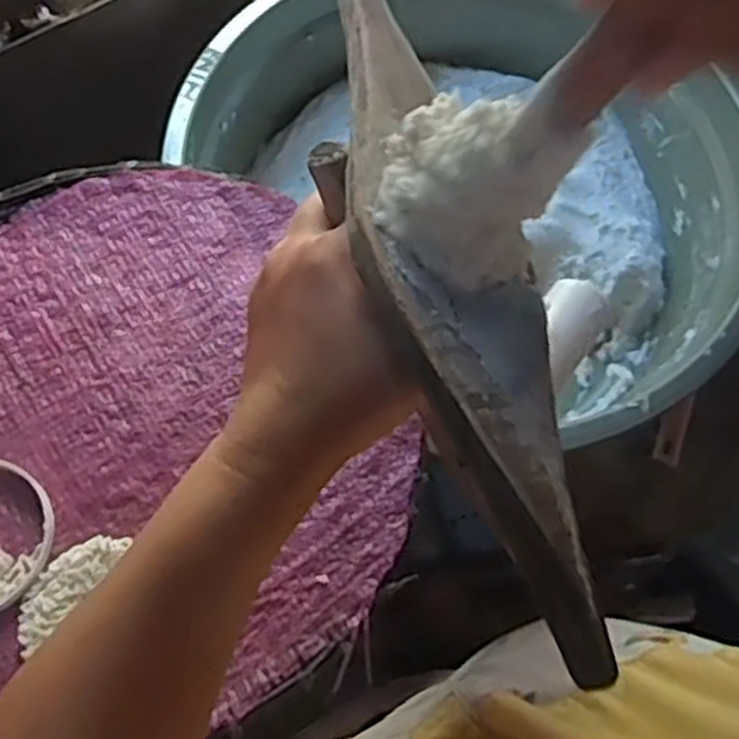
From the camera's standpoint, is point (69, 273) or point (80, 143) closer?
point (69, 273)

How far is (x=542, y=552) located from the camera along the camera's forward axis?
245 mm

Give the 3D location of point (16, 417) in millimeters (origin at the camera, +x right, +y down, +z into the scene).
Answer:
(-210, 28, 505)

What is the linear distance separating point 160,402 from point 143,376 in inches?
0.81

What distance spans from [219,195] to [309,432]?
309 millimetres

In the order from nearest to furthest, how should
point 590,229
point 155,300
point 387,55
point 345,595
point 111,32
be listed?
point 387,55 < point 345,595 < point 155,300 < point 590,229 < point 111,32

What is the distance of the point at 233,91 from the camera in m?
0.642

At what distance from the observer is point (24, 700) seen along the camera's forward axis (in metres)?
0.283

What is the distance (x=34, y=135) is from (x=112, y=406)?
0.497 meters

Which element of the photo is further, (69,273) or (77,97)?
(77,97)

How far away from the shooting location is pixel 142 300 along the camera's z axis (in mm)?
534

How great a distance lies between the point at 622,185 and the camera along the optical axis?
2.351 ft

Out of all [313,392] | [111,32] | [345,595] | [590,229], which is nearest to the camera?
[313,392]

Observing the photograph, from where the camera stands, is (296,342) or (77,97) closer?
(296,342)

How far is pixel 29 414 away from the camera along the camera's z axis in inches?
19.93

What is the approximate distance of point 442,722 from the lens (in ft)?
1.159

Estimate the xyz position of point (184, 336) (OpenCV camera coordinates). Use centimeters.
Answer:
(-11.4, -2.1, 52.5)

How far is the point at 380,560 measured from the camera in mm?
468

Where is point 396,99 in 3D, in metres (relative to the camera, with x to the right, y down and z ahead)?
(0.010, -0.098, 0.308)

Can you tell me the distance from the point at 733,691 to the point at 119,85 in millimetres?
799

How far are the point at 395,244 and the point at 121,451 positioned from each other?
0.943 feet

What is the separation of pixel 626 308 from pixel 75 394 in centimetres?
42.5

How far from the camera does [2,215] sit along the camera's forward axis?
55.2cm
